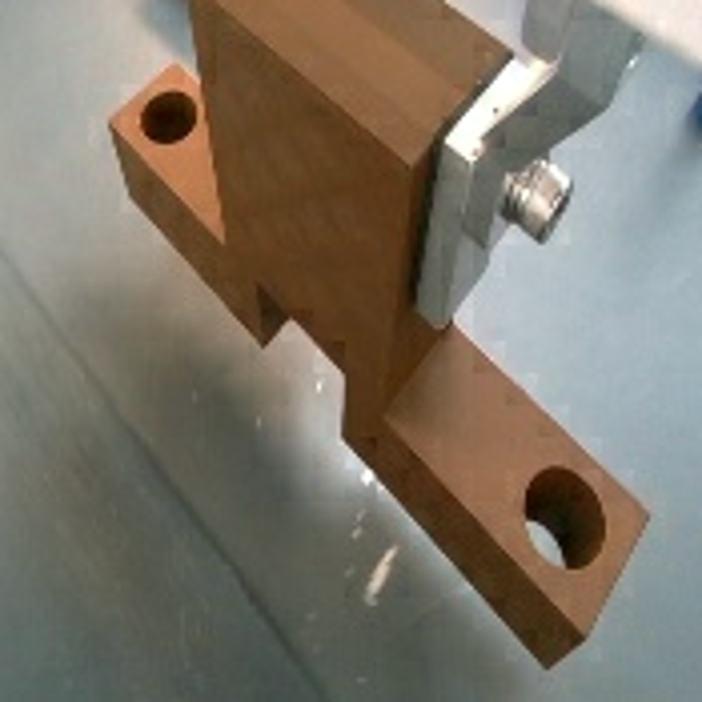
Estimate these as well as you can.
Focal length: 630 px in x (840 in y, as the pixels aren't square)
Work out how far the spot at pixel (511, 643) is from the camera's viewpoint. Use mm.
216 millimetres.
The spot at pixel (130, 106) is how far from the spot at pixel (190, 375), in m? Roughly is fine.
0.08 metres.
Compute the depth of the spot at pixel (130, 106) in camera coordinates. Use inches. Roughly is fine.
8 inches.
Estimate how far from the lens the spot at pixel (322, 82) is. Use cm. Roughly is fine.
11 centimetres.
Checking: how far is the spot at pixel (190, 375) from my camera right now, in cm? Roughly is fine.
24 centimetres.
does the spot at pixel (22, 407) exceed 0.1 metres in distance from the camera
Yes.
